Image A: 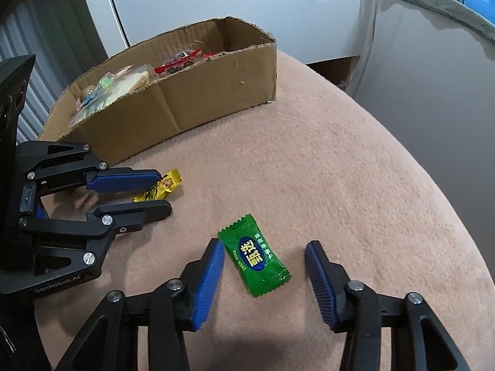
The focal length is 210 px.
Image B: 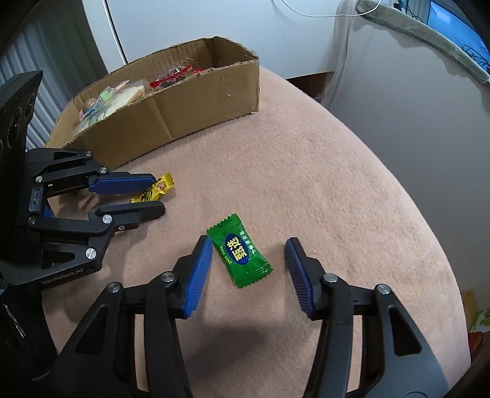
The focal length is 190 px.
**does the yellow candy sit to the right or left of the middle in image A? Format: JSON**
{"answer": "left"}

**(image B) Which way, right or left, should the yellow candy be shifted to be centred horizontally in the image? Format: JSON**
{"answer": "right"}

